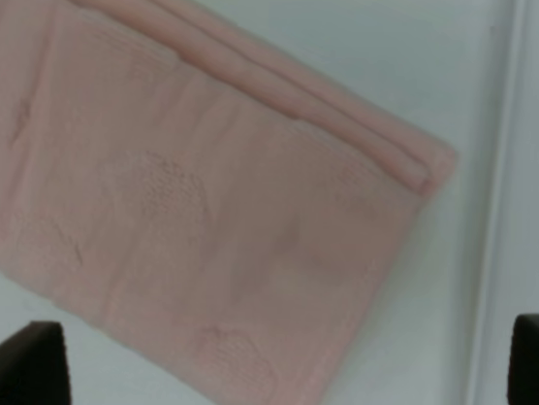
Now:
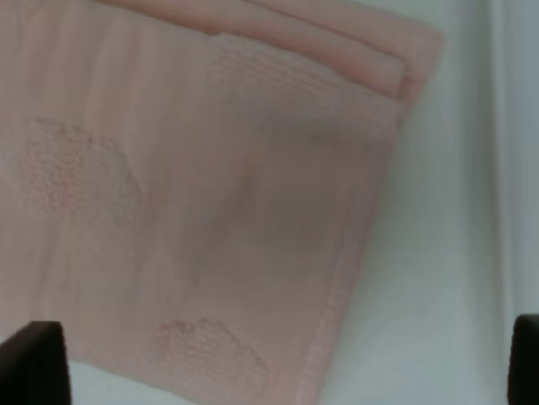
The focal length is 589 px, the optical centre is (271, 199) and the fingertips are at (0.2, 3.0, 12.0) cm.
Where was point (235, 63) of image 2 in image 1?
[305, 143]
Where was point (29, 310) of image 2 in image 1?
[101, 295]
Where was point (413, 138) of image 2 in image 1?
[422, 226]
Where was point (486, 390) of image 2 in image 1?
out of view
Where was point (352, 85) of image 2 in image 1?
[386, 177]
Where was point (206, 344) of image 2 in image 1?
[233, 350]
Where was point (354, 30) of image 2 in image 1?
[392, 136]
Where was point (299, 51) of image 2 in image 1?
[352, 144]
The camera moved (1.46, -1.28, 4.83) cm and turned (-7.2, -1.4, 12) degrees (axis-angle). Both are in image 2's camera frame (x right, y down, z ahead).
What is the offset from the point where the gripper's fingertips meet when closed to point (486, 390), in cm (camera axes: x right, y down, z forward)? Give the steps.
Match in image 1: out of view, so can't triangulate
Depth ≈ 20.0 cm
Right of the camera = (x - centre x) × depth / focal length = (486 - 271) × 20.0 / 589 = 7.3 cm
Down from the camera = (y - centre y) × depth / focal length = (390 - 199) × 20.0 / 589 = 6.5 cm
Offset = (right, down, depth) - fingertips = (7.3, 6.5, 20.0) - (0.2, 3.0, 12.0) = (7.1, 3.5, 8.0) cm
Between the fingers? no
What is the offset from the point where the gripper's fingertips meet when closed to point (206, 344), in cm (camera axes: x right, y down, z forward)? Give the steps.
Match in image 1: (233, 350)
Lens distortion: small
Without the rotation = (233, 350) rotated by (7.2, 1.4, -12) degrees = (272, 277)
Parallax in y = 277 - 344 = -67 px
Pixels from centre = 277 - 199 = 78 px
Depth = (focal length × move down - pixels from centre × move ahead) / parallax = (589 × (-1.28) - 78 × 4.83) / (-67) = (-753.92 - 376.74) / (-67) = -1130.66 / (-67) = 16.9 cm
Right of the camera = (x - centre x) × depth / focal length = (206 - 271) × 16.9 / 589 = -1.9 cm
Down from the camera = (y - centre y) × depth / focal length = (344 - 199) × 16.9 / 589 = 4.2 cm
Offset = (right, down, depth) - fingertips = (-1.9, 4.2, 16.9) - (0.2, 3.0, 12.0) = (-2.1, 1.2, 4.9) cm
Between the fingers? no
